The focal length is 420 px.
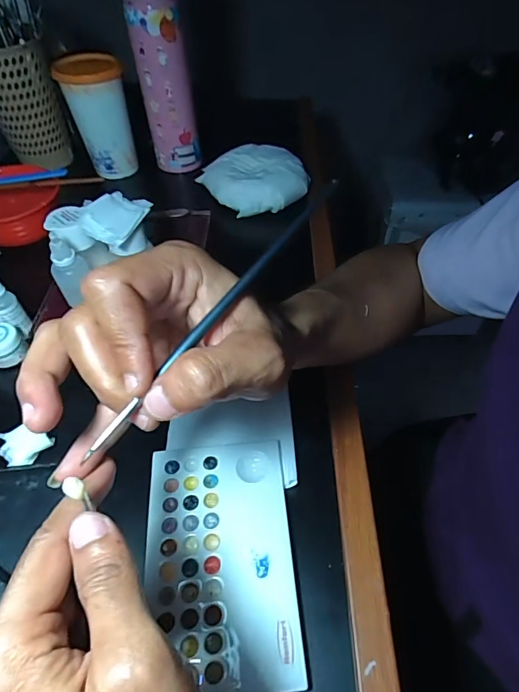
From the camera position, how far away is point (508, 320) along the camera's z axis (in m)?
0.327

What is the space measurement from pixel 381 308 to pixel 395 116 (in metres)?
0.882

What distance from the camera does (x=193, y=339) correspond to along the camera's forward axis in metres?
0.190

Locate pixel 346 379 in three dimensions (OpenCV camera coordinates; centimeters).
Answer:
(7.0, 2.7, 33.5)

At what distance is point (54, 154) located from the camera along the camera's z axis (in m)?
0.591

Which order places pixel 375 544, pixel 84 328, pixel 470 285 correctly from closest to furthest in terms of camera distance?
1. pixel 84 328
2. pixel 375 544
3. pixel 470 285

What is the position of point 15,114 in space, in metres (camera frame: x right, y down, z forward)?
(-0.293, -0.280, 0.540)

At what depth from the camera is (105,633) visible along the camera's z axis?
14.4 centimetres

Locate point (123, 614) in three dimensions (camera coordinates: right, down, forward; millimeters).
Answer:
(-47, 94, 149)

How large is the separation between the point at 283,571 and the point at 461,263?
269 millimetres

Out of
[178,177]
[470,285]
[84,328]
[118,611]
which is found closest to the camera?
[118,611]

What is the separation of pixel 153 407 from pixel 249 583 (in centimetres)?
15.1

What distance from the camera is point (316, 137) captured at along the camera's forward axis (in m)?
1.045

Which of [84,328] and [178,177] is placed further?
[178,177]

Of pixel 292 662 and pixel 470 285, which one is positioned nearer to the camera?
pixel 292 662

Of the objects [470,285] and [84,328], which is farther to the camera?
[470,285]

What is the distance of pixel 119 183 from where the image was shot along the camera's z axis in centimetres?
59.9

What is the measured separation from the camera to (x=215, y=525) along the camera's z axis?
28.5 centimetres

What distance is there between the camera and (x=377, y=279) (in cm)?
33.7

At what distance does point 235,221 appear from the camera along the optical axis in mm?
529

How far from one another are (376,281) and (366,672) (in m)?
0.261

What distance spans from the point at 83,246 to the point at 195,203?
177 mm

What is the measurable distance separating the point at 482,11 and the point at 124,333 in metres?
1.026
